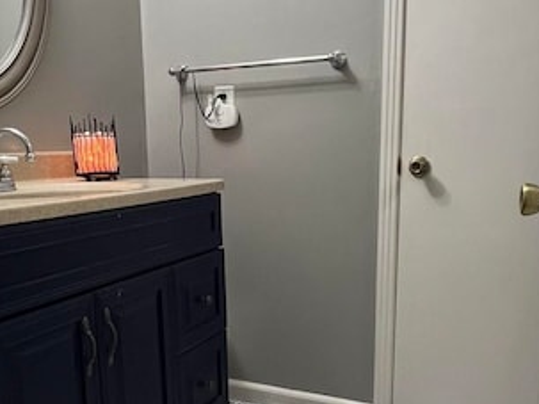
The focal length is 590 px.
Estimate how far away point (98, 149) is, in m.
1.823
